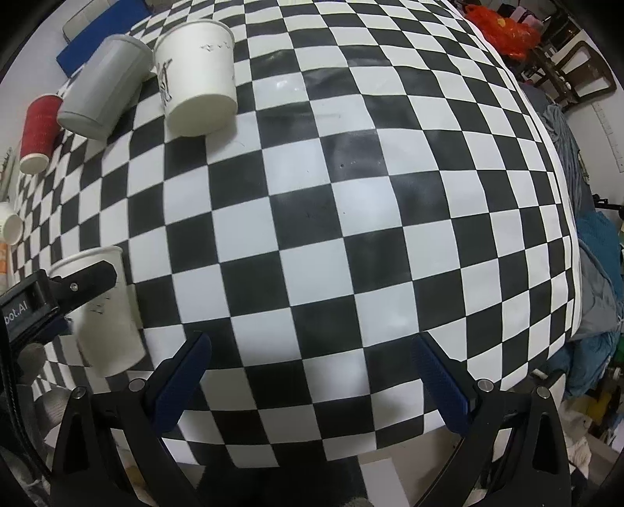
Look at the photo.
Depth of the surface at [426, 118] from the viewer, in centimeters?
15.5 cm
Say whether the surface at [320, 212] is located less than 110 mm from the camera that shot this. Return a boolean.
False
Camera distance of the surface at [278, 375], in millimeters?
156 mm
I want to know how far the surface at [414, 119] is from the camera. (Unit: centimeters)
15.5 cm
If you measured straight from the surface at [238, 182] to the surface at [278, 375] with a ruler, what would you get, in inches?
5.5 in
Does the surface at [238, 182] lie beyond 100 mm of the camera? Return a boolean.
True
